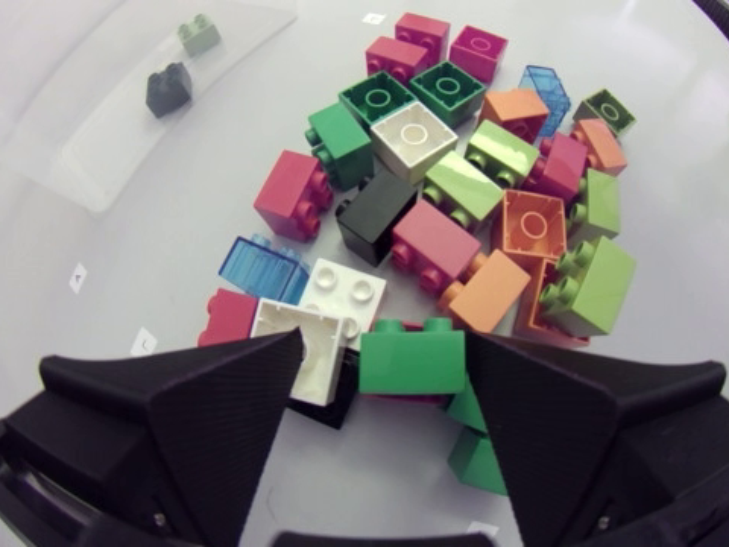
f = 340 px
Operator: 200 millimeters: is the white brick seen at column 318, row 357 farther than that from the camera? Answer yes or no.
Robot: No.
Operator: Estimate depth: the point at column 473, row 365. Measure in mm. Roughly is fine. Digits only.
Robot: 100
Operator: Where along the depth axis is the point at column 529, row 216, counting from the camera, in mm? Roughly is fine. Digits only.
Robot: 142
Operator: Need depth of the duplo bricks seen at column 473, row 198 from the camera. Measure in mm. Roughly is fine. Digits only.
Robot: 136
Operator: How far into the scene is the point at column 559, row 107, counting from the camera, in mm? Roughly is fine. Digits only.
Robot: 153
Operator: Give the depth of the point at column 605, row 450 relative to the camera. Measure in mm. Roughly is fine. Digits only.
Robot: 38
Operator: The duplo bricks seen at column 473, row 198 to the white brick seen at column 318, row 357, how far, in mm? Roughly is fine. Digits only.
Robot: 89
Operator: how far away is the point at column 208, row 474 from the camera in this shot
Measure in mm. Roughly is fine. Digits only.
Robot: 54
